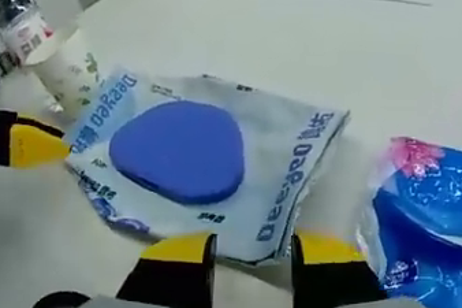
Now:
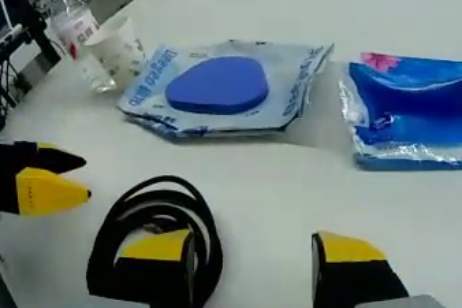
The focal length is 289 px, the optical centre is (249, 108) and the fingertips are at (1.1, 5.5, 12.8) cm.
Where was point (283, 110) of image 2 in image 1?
[259, 229]
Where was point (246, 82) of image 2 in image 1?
[214, 155]
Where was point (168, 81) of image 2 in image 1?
[119, 125]
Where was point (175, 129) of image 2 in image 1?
[111, 212]
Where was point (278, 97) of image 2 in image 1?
[255, 198]
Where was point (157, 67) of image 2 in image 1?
[108, 101]
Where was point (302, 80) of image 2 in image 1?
[294, 183]
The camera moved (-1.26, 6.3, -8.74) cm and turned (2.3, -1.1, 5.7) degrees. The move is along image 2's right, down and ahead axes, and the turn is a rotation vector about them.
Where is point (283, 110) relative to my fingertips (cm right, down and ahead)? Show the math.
Same point in image 1: (259, 229)
Lens distortion: small
Corrected for the turn = (259, 229) rotated by (-2.3, 1.1, -5.7) degrees = (278, 241)
Parallax in y = 241 − 110 = 131 px
Pixels from centre = 241 − 108 = 133 px
Depth = (focal length × move down − pixels from centre × move ahead) / parallax = (289 × 6.3 − 133 × (-8.74)) / 131 = (1820.7 − (-1162.42)) / 131 = 2983.12 / 131 = 22.8 cm
Right of the camera = (x − centre x) × depth / focal length = (283 − 249) × 22.8 / 289 = 2.7 cm
Down from the camera = (y − centre y) × depth / focal length = (110 − 108) × 22.8 / 289 = 0.2 cm
Offset = (right, down, depth) − fingertips = (2.7, 0.2, 22.8) − (1.1, 5.5, 12.8) = (1.6, -5.3, 10.0) cm
Between the fingers? no
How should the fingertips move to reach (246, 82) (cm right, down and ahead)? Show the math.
Same point in image 1: (214, 155)
Lens distortion: small
Corrected for the turn = (214, 155) rotated by (-2.3, 1.1, -5.7) degrees = (225, 170)
Parallax in y = 170 − 82 = 88 px
Pixels from centre = 170 − 108 = 62 px
Depth = (focal length × move down − pixels from centre × move ahead) / parallax = (289 × 6.3 − 62 × (-8.74)) / 88 = (1820.7 − (-541.88)) / 88 = 2362.58 / 88 = 26.8 cm
Right of the camera = (x − centre x) × depth / focal length = (246 − 249) × 26.8 / 289 = -0.3 cm
Down from the camera = (y − centre y) × depth / focal length = (82 − 108) × 26.8 / 289 = -2.4 cm
Offset = (right, down, depth) − fingertips = (-0.3, -2.4, 26.8) − (1.1, 5.5, 12.8) = (-1.4, -7.9, 14.0) cm
Between the fingers? no
